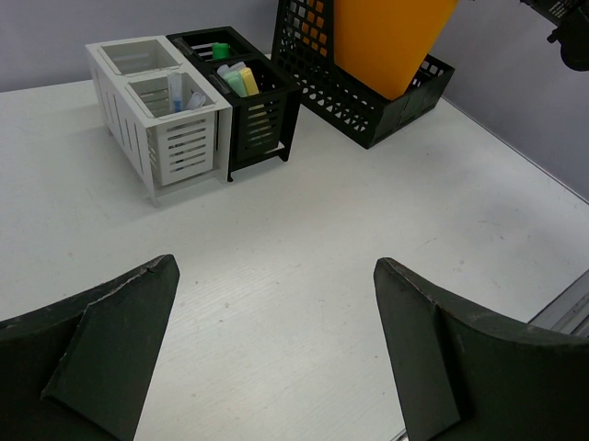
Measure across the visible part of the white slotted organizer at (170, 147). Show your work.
Physical span ≈ 20.7 cm
Opposite edges: (121, 40), (205, 175)
Span in pixels = sqrt((205 - 121)^2 + (175 - 40)^2) = 159 px
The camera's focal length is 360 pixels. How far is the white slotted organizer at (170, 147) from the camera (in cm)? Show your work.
Depth = focal length * physical span / span in pixels = 360 * 20.7 / 159 = 46.9 cm
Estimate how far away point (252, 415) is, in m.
0.342
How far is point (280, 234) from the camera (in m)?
0.484
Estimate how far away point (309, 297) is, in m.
0.431
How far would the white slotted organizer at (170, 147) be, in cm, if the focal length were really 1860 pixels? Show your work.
Depth = focal length * physical span / span in pixels = 1860 * 20.7 / 159 = 242.2 cm
